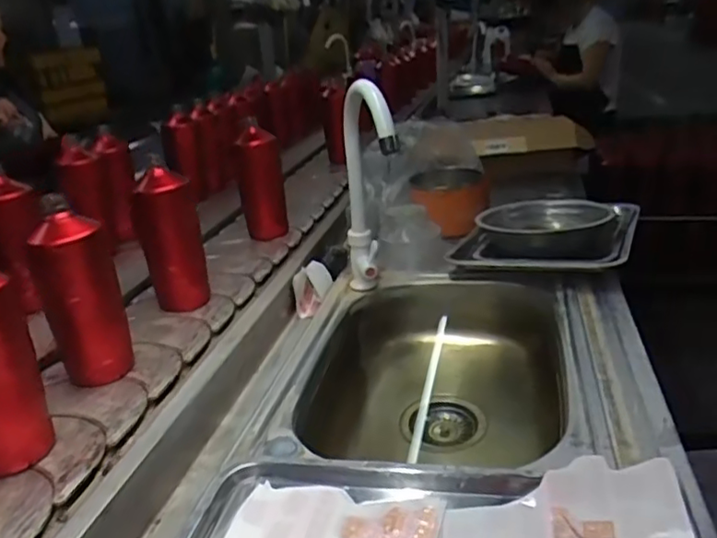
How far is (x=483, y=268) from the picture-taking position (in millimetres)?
929

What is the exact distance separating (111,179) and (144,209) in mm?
381

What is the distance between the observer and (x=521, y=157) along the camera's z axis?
1.451 meters

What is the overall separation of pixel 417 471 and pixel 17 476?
372 millimetres

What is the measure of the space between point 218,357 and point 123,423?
14.0 cm

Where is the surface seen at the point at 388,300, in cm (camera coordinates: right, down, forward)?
(4.6, 4.9, 94.9)

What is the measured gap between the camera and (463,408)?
77.4cm

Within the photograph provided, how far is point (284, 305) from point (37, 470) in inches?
16.47

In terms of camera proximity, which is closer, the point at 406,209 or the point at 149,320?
the point at 149,320

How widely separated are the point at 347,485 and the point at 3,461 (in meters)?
0.323

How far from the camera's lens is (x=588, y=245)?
906 mm

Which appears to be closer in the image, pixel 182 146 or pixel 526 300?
pixel 526 300

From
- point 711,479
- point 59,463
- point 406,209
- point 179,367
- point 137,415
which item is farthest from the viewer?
point 711,479

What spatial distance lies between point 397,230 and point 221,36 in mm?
1822

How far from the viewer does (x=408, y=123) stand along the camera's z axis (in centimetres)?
118.3

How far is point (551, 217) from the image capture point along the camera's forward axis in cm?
105.4

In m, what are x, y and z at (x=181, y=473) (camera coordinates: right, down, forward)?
(-0.181, 0.208, 0.624)

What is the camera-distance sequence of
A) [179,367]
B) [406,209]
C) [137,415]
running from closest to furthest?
1. [137,415]
2. [179,367]
3. [406,209]

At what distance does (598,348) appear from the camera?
2.322ft

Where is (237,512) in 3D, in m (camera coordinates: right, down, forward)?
(-0.104, 0.209, 0.524)

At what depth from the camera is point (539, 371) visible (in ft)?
2.766

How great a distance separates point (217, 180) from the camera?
1518 millimetres

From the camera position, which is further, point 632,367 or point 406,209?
point 406,209
